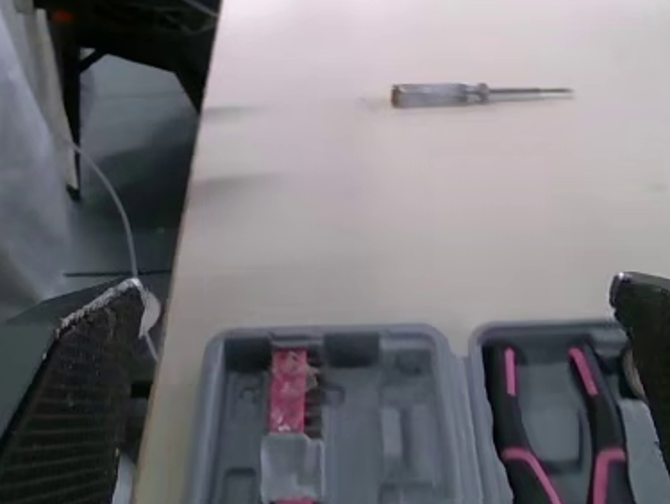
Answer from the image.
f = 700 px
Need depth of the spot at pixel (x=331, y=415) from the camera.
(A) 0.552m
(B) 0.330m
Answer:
B
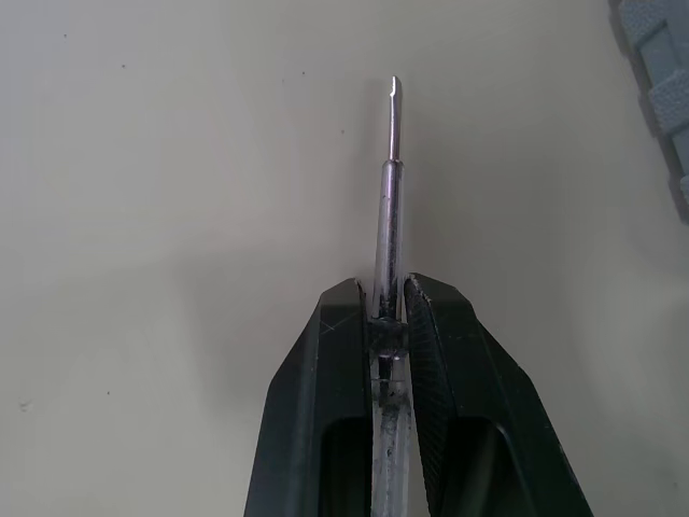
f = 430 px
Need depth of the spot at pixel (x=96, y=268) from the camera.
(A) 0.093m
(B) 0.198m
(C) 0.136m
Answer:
A
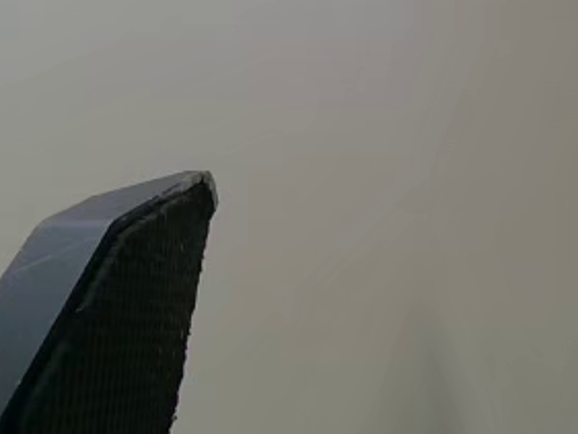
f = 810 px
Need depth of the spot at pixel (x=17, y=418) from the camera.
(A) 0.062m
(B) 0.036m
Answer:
A
